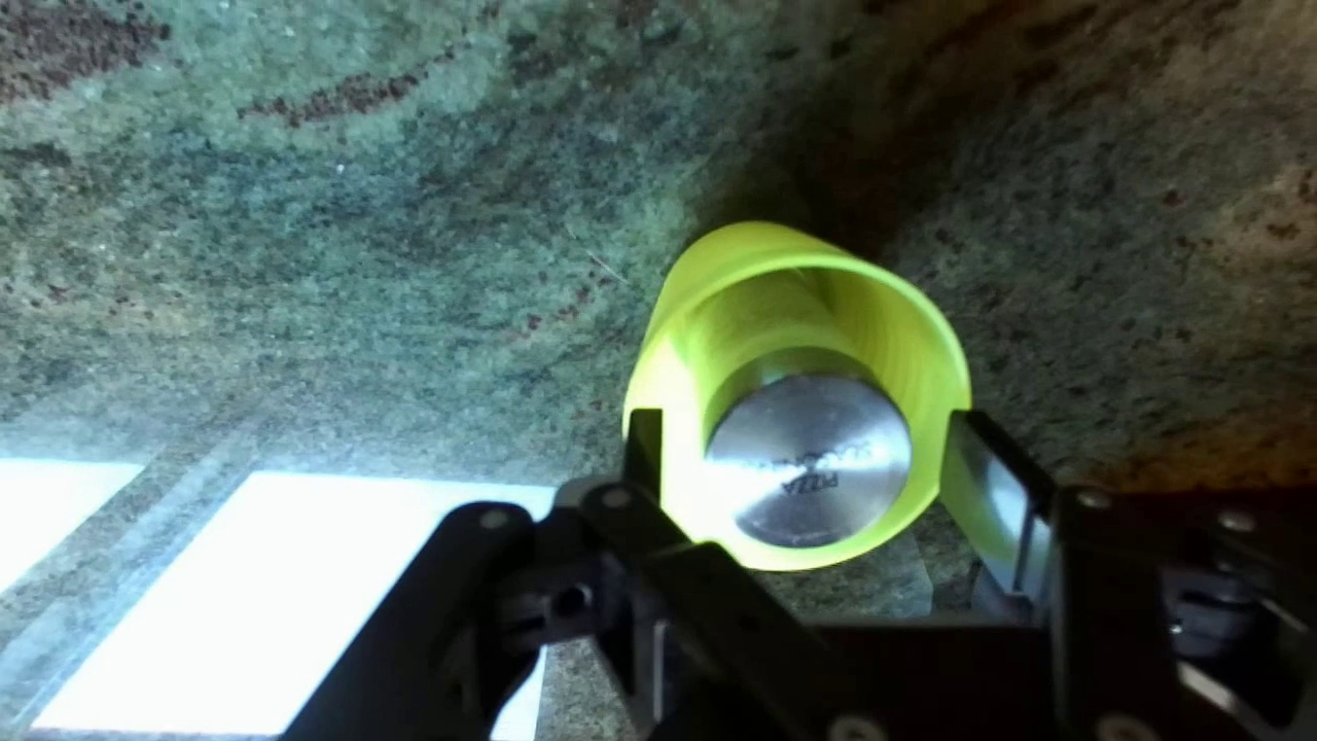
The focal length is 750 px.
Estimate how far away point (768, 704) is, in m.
0.072
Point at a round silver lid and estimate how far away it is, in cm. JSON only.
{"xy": [807, 454], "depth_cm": 15.8}
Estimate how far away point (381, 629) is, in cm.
9.1
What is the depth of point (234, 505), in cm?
26.6
